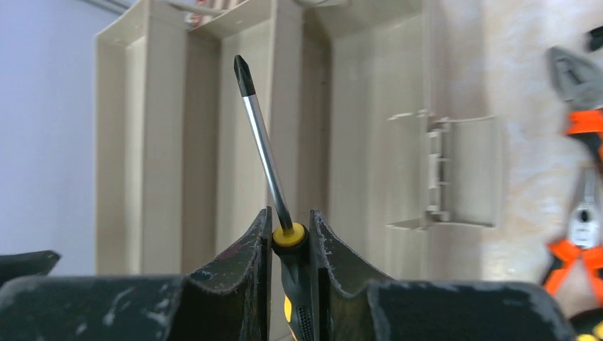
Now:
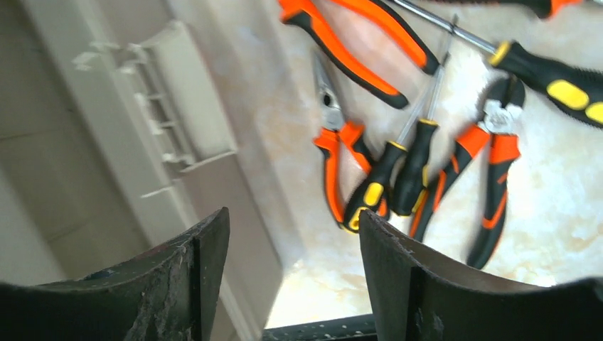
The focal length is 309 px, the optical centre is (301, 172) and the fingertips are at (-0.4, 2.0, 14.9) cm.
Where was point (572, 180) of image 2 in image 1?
out of view
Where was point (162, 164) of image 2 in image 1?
[425, 212]
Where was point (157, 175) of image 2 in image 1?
[419, 218]
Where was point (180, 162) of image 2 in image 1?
[436, 215]
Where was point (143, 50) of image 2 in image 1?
[450, 123]
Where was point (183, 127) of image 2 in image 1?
[452, 189]
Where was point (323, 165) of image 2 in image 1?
[548, 270]
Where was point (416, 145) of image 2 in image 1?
out of view
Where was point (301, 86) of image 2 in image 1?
[551, 191]
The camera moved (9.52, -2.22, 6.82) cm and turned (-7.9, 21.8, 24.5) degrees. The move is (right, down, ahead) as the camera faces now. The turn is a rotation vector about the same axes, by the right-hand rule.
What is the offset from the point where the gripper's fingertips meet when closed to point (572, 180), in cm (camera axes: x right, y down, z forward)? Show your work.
Same point in image 1: out of view, so can't triangulate
Depth by eye: about 23.5 cm
Right of the camera: about 21.0 cm
Down from the camera: about 0.6 cm
From the fingertips = (right, down, depth) - fingertips = (21.0, 0.6, 23.5) - (-0.4, 2.0, 14.9) = (21.4, -1.4, 8.6) cm
Is that point where the fingertips would close? no
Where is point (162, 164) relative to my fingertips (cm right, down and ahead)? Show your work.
Same point in image 1: (425, 212)
Lens distortion: small
With the camera's turn undone = (425, 212) rotated by (7.9, -21.8, -24.5) degrees = (301, 142)
Disparity in x = 301 - 162 = 139 px
Pixels from centre = 301 - 301 = 0 px
Depth = (focal length * move right - pixels from centre * move ahead) / disparity = (309 * 9.52 - 0 * 6.82) / 139 = (2941.68 - 0) / 139 = 2941.68 / 139 = 21.2 cm
Right of the camera = (x - centre x) * depth / focal length = (162 - 301) * 21.2 / 309 = -9.5 cm
Down from the camera = (y - centre y) * depth / focal length = (164 - 172) * 21.2 / 309 = -0.5 cm
From the fingertips = (right, down, depth) - fingertips = (-9.5, -0.5, 21.2) - (-0.4, 2.0, 14.9) = (-9.1, -2.5, 6.3) cm
Is that point where the fingertips would close? no
